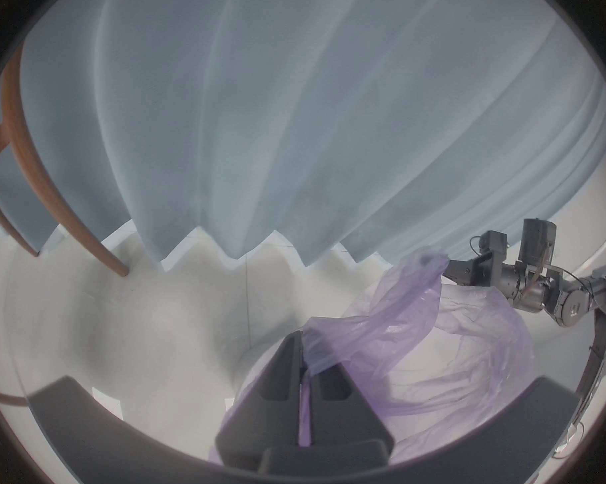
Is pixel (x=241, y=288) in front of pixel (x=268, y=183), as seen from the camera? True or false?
false

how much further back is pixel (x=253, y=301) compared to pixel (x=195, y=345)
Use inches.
4.5 in

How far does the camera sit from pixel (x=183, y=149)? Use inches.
7.8 in

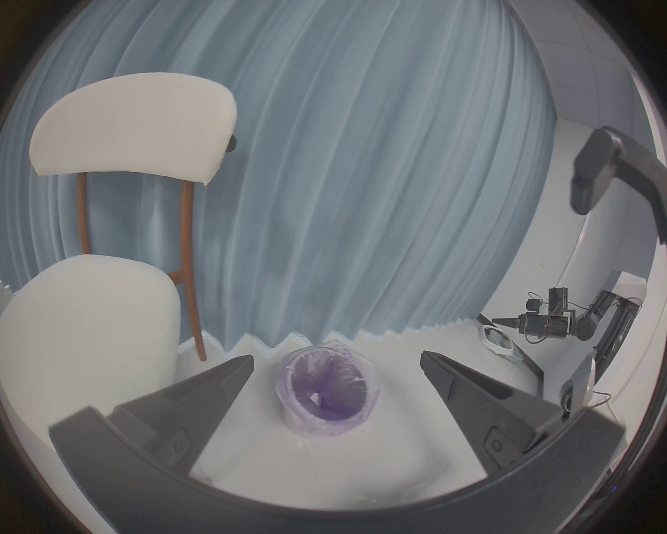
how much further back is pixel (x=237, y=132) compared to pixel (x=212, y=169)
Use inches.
4.0 in

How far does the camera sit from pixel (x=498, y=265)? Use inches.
47.6 in

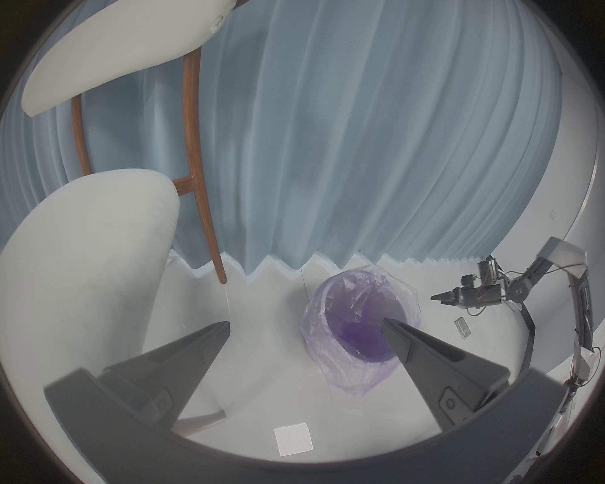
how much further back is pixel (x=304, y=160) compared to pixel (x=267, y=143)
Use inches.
2.0 in

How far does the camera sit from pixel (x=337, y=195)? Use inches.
20.7 in

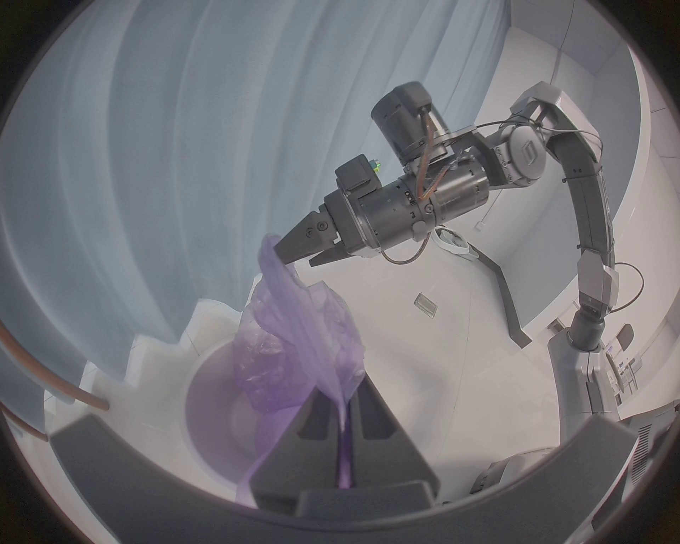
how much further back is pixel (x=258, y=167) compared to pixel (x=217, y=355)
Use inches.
5.2 in

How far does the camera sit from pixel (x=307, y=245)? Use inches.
6.4 in

